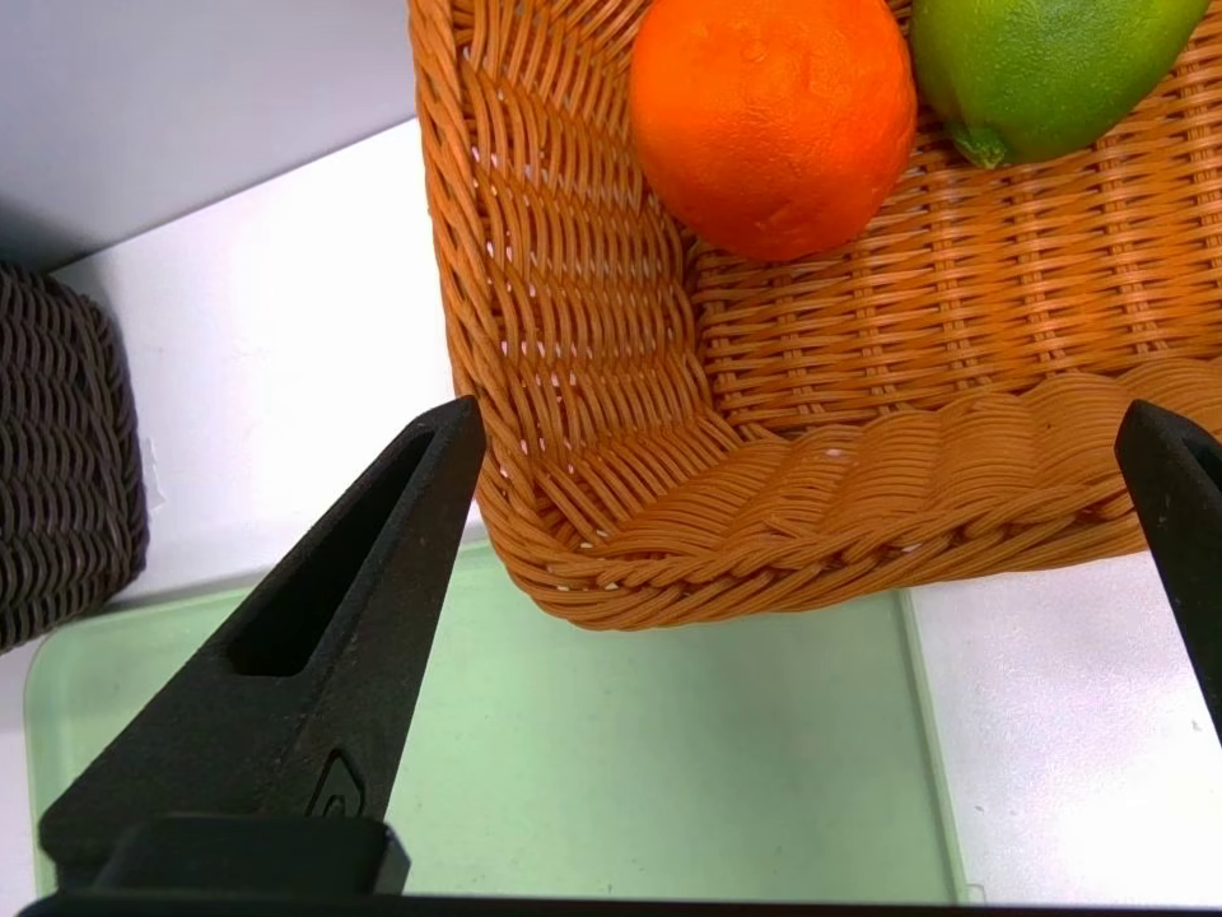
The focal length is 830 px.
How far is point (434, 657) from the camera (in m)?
0.30
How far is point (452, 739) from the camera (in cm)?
29.6
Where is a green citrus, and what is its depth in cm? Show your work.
Location: (1050, 69)
Endpoints: (918, 83), (1158, 83)
Apparent span = 1158 - 918 = 240 px
Real span ~ 5.4 cm
Distance = focal length * real span / apparent span = 830 * 5.4 / 240 = 18.7 cm
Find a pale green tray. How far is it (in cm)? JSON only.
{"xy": [618, 764], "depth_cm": 27.4}
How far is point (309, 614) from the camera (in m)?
0.08
